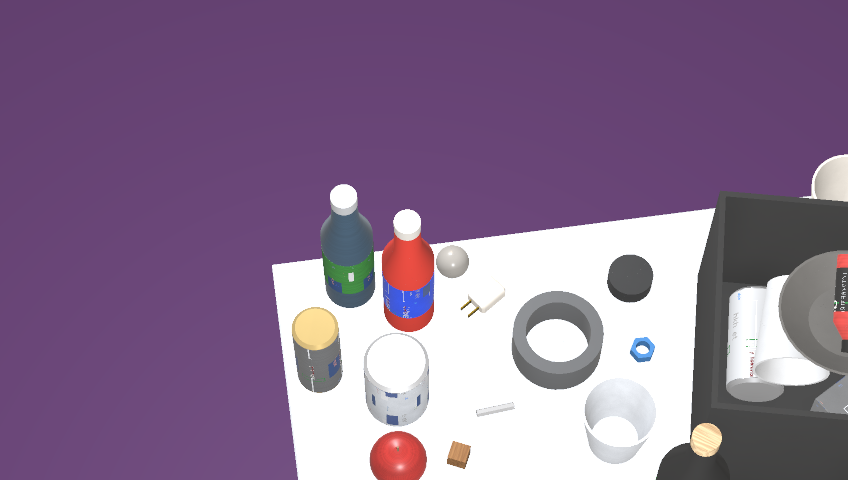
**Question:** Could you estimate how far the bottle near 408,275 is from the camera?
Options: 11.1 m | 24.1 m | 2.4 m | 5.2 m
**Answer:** 2.4 m

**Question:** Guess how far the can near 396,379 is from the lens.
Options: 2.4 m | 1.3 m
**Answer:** 2.4 m

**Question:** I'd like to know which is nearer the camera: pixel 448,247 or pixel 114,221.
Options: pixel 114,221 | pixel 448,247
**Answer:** pixel 448,247

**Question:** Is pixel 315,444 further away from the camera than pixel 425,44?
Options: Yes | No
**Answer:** No

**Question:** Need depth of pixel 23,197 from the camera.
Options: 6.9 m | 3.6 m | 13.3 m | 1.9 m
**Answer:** 3.6 m

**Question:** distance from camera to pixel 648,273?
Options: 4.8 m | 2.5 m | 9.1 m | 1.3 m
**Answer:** 2.5 m

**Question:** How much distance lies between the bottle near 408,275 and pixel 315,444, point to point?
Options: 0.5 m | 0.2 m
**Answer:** 0.2 m

